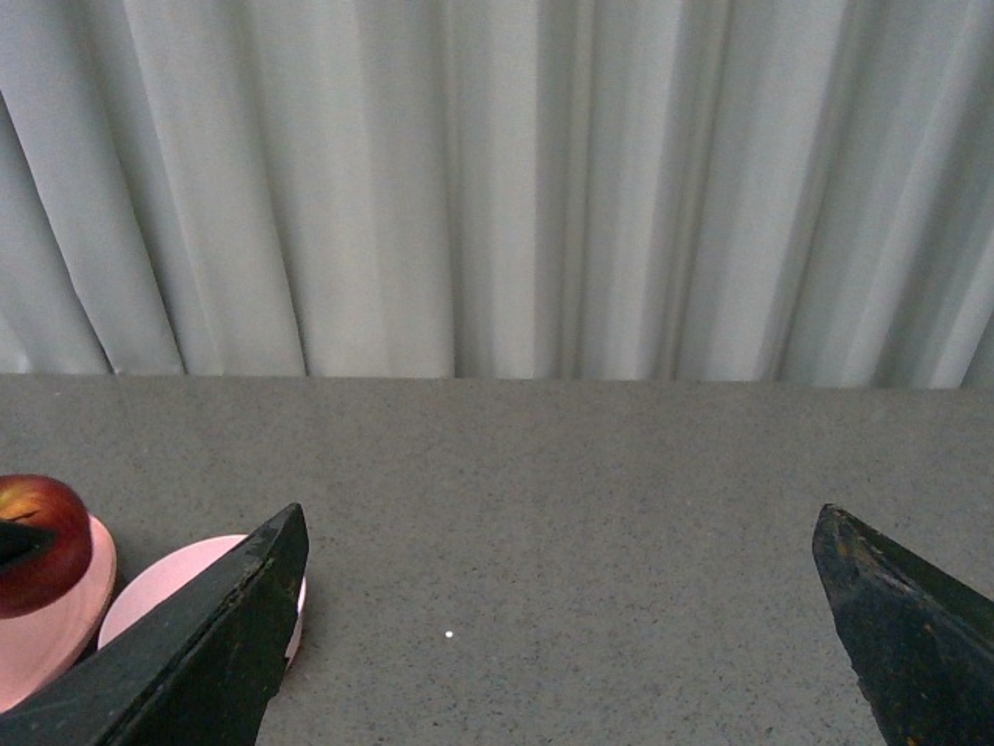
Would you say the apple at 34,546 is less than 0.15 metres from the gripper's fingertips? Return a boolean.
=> False
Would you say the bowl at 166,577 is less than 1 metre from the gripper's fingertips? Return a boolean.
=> True
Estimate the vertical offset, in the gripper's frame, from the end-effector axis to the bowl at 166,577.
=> 0.255 metres down
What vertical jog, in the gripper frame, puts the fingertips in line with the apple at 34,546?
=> 0.153 metres down
